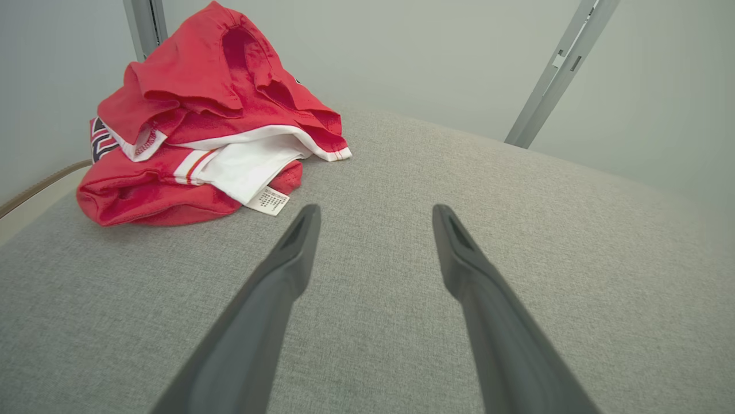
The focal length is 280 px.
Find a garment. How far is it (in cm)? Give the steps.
Position in the image: (201, 126)
Edges: (97, 222), (288, 72)
Apparent size = sqrt((288 - 97)^2 + (222 - 72)^2) = 243 px
True size ≈ 20.3 cm
Distance from the camera = focal length * true size / apparent size = 280 * 20.3 / 243 = 23.4 cm
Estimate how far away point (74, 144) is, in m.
0.521
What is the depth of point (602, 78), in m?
0.648
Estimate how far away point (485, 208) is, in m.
0.303
